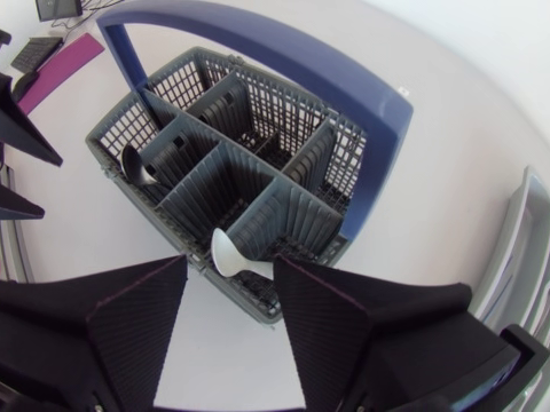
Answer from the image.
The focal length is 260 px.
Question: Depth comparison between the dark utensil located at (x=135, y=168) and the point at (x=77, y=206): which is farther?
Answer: the point at (x=77, y=206)

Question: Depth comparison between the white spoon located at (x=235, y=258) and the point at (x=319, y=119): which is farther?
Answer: the point at (x=319, y=119)

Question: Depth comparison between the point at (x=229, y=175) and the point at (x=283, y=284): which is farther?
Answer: the point at (x=229, y=175)

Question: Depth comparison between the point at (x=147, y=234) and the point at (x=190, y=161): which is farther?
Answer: the point at (x=147, y=234)

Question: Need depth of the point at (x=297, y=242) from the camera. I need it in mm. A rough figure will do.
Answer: around 237 mm

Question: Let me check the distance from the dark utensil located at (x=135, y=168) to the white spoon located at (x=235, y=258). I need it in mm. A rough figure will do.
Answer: around 104 mm

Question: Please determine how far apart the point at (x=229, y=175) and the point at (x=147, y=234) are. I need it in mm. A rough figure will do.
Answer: around 136 mm

